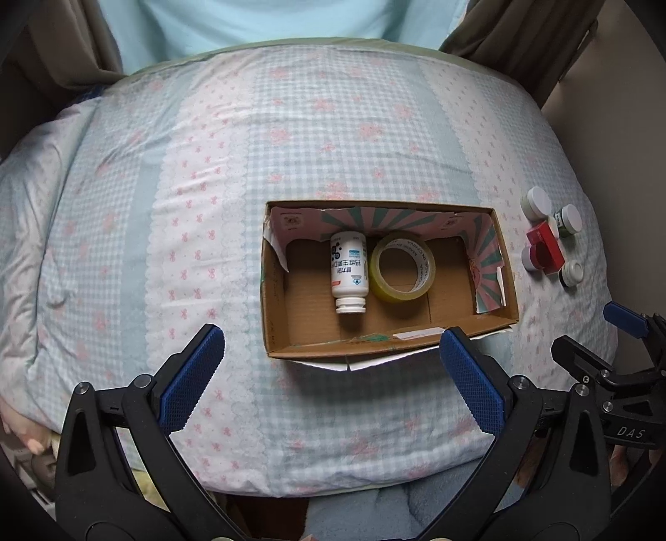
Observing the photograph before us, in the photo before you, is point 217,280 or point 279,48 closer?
point 217,280

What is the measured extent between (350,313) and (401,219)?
141 millimetres

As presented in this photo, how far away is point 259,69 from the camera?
1.594ft

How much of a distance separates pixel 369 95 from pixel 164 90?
52.7cm

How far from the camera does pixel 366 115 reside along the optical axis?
0.46 metres

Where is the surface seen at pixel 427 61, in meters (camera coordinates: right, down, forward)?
(0.271, -0.554, 0.544)

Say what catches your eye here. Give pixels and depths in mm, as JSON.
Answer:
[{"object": "open cardboard box", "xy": [416, 339], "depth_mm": 269}, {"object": "yellow tape roll", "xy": [401, 266], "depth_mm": 382}, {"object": "white pill bottle", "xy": [349, 270], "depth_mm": 326}, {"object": "red box", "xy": [546, 249], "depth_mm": 381}]

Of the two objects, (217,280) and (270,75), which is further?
(270,75)

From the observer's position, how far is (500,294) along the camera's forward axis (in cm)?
29.8

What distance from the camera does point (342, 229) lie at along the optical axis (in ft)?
1.15

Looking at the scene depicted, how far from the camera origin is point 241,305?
0.35 meters

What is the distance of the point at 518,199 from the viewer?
0.45m

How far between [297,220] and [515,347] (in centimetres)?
42.9

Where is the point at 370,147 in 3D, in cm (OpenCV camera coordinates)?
(6.9, -19.6, 43.8)

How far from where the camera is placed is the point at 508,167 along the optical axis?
18.32 inches

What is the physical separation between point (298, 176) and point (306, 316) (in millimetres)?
226

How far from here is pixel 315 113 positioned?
1.483 ft

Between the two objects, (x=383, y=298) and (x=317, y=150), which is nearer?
(x=383, y=298)
